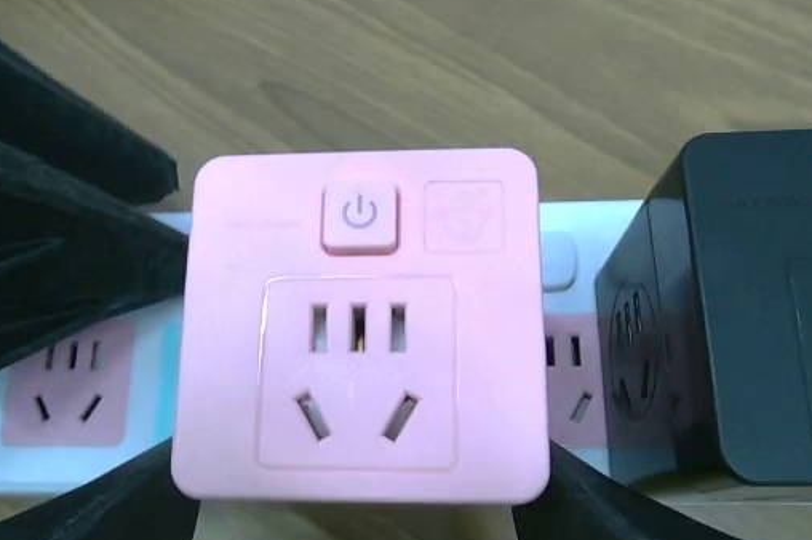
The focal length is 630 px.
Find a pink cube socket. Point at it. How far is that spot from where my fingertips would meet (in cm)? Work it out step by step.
Where the fingertips would meet: at (353, 445), depth ~ 14.9 cm
Pink cube socket: at (363, 344), depth ~ 9.8 cm
Forward = object depth - fingertip depth = 9.8 - 14.9 = -5.1 cm
Right of the fingertips ~ 0.3 cm
Down from the fingertips ~ -2.2 cm
Total distance = sqrt(forward**2 + right**2 + down**2) = sqrt((-5.1)**2 + 0.3**2 + (-2.2)**2) = 5.6 cm
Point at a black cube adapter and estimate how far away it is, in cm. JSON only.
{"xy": [740, 288], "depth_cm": 9.8}
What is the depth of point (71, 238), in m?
0.14
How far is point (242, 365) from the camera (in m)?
0.10
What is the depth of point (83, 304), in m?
0.15
